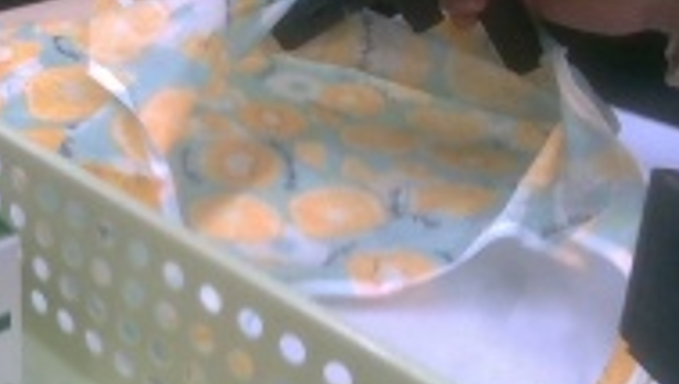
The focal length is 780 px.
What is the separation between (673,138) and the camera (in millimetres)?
609

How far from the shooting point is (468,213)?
440 millimetres

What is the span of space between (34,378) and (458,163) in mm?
290

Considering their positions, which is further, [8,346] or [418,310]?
[418,310]

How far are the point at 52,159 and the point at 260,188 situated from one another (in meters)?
0.17

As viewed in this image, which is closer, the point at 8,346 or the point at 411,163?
the point at 8,346

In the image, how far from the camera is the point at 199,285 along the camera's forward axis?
0.772 ft

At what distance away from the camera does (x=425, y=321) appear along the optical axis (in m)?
0.35

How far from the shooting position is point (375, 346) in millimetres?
212

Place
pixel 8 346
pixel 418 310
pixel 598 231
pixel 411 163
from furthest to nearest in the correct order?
pixel 411 163 → pixel 598 231 → pixel 418 310 → pixel 8 346

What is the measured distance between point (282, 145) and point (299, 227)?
7.6cm

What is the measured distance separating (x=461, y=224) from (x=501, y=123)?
0.09 m

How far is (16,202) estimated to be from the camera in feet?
0.88

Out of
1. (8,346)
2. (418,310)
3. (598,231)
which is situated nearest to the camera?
(8,346)

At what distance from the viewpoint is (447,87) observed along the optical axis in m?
0.48

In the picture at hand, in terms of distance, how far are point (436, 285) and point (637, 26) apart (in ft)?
0.57

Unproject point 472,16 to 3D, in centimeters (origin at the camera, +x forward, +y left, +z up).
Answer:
(44.0, -7.0, 9.6)

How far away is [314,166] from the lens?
0.45 m

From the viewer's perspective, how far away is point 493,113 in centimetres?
48.6

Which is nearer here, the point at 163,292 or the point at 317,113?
the point at 163,292

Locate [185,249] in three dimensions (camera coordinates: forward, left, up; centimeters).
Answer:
(23.4, 4.7, -1.8)

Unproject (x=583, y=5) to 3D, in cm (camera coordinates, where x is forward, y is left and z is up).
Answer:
(42.4, -12.2, 9.6)
